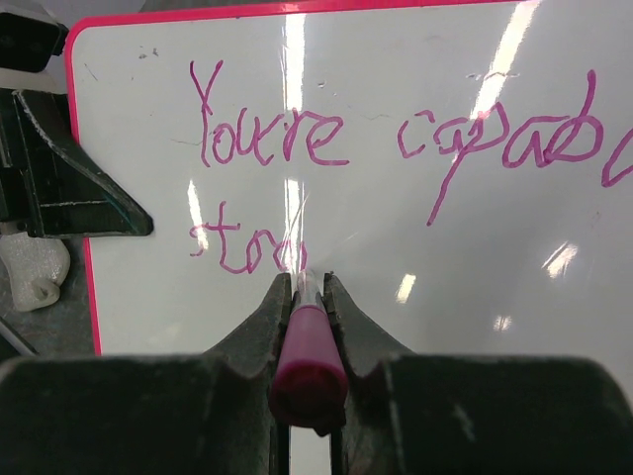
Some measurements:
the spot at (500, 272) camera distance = 18.6 centimeters
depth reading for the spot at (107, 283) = 28.9 centimeters
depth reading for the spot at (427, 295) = 20.1 centimeters
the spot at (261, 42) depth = 20.6 centimeters
